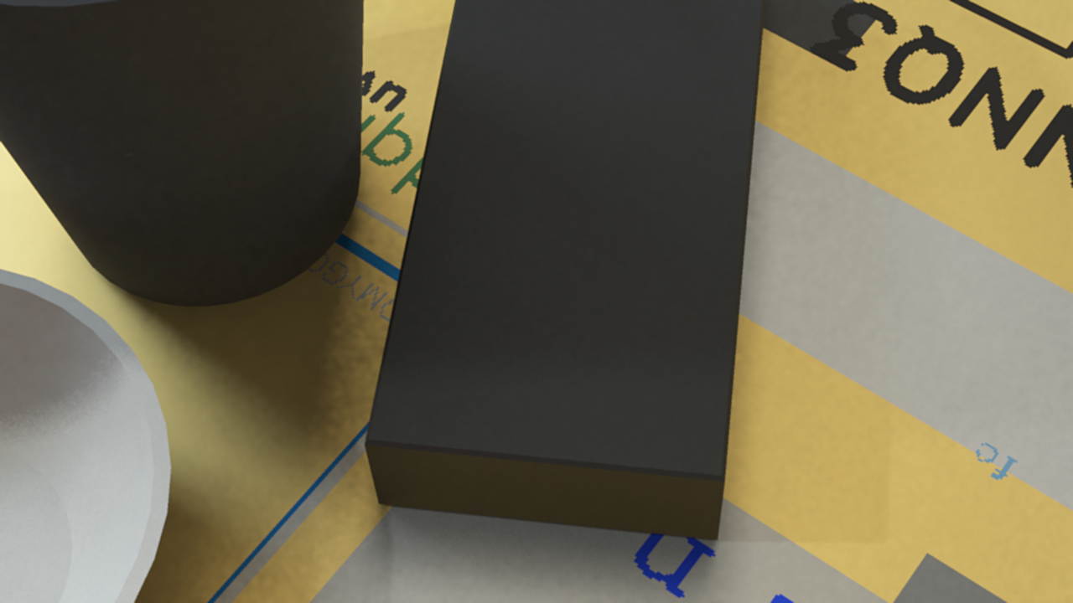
**As seen in the photo, which lies farther from the camera: the point at (367, 32) or the point at (252, 152)?**
the point at (367, 32)

**How far is the point at (406, 485) from me, looking through this camera? Give it in millimeters.**
around 339 millimetres

**Find the real distance, not the image one, between the point at (915, 588) and the point at (406, 485). Give it in millimeters.**
around 97 millimetres

